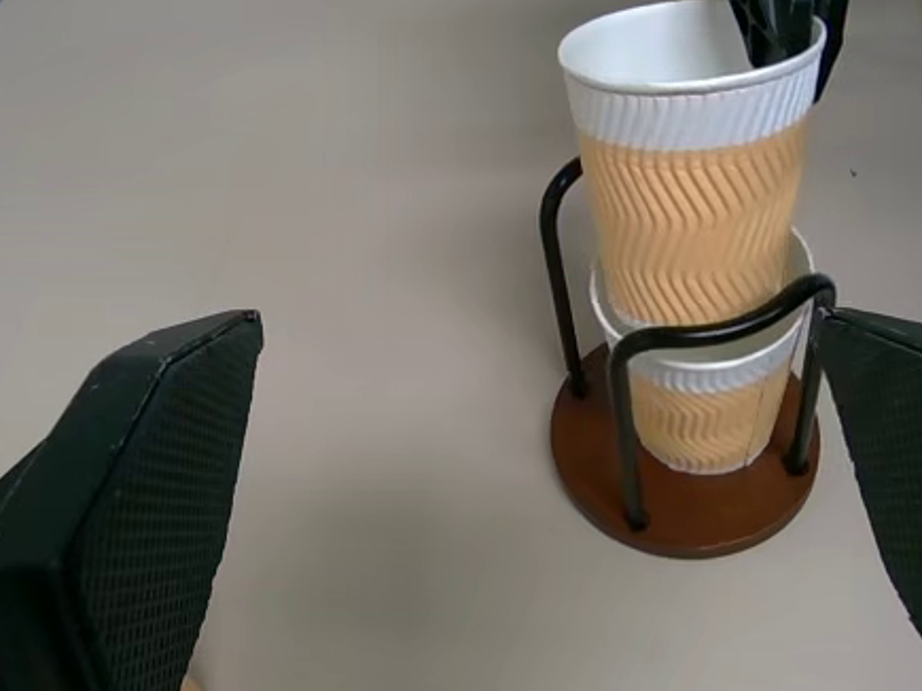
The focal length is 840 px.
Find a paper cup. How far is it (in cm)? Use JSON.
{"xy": [687, 130], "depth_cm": 20.6}
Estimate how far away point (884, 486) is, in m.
0.09
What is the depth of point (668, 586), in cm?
29.0
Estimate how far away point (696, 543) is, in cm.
28.8
